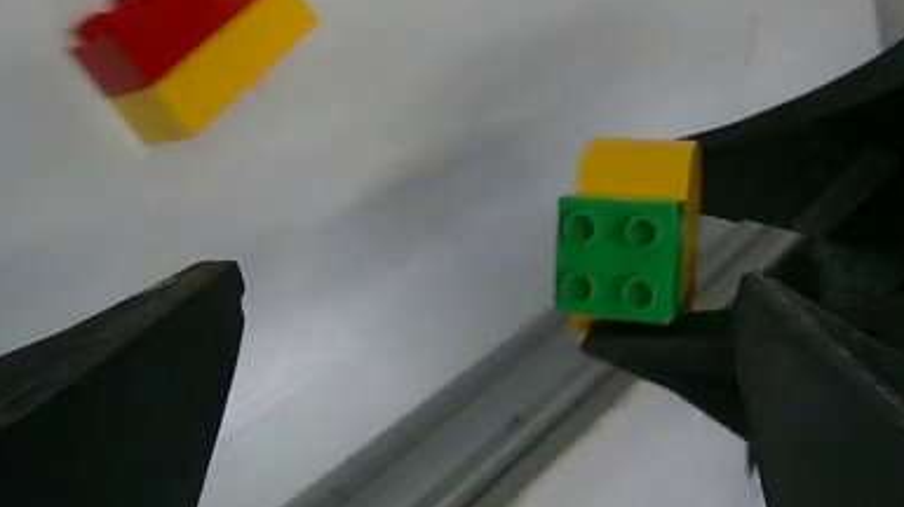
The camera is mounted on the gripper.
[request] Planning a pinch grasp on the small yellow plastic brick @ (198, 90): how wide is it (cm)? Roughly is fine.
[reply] 2 cm
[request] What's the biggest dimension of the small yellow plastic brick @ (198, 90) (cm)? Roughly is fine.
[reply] 7 cm
